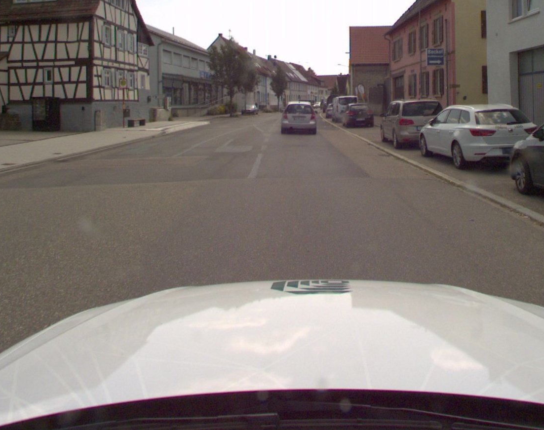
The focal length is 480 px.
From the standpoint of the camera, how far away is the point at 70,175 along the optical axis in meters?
11.4

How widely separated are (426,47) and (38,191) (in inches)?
1054

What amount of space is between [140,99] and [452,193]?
30.4m

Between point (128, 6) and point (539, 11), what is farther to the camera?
point (128, 6)

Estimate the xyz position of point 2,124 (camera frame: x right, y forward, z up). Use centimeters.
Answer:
(-1511, 2756, 511)

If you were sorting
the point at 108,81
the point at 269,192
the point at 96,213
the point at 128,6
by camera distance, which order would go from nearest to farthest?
the point at 96,213 < the point at 269,192 < the point at 108,81 < the point at 128,6

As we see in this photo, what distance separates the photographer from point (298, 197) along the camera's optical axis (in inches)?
296

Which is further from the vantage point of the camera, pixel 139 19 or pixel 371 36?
pixel 371 36

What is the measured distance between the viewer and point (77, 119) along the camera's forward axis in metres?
27.4

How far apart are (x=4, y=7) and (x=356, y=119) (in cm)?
2210

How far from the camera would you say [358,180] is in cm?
927

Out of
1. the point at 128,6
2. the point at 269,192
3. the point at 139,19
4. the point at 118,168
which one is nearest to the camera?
the point at 269,192

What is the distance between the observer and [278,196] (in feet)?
25.4

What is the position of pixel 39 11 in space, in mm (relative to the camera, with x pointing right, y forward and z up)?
(-13398, 26565, 11478)

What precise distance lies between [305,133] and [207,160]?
10.8m

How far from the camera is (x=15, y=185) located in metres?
10.00

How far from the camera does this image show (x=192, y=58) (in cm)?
5585

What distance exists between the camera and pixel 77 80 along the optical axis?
26.9 metres

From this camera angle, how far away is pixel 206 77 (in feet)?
202

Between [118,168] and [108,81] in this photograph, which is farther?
[108,81]

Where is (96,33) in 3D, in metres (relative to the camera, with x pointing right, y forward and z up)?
(-10.08, 26.59, 10.19)

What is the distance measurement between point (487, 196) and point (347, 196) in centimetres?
226

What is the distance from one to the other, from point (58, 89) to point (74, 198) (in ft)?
72.7
